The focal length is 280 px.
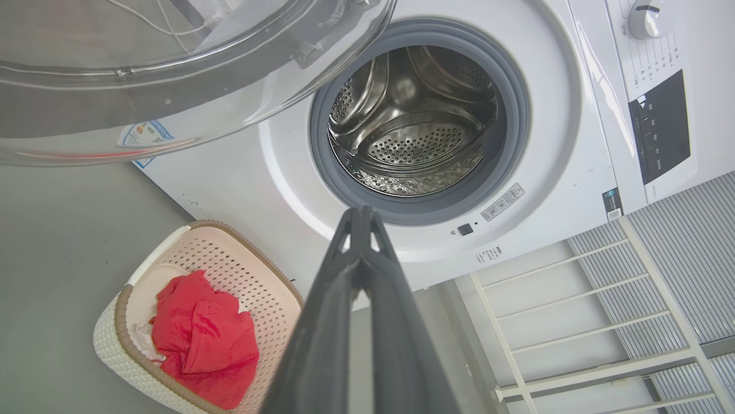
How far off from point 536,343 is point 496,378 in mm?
378

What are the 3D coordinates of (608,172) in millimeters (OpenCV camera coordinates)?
(393, -43, 441)

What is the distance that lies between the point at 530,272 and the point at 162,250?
2030 mm

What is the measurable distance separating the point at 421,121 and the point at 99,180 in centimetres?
74.4

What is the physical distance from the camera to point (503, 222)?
52.8 centimetres

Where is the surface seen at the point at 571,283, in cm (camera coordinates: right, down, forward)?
(128.9, 53.3, 172.7)

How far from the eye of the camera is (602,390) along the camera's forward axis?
1.555 m

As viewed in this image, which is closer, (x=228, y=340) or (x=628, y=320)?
(x=228, y=340)

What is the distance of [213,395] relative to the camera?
1.416ft

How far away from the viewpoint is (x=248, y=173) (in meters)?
0.507

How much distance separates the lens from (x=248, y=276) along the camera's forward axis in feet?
1.824

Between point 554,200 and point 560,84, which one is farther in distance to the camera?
point 554,200

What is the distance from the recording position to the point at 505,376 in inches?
74.01

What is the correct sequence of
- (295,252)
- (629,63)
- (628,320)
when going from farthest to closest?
(628,320), (295,252), (629,63)

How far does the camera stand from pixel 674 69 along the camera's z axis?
0.369m

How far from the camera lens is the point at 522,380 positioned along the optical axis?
70.31 inches

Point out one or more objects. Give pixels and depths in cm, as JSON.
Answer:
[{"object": "white rack", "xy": [574, 322], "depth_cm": 169.6}]

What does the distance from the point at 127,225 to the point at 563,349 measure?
7.398ft
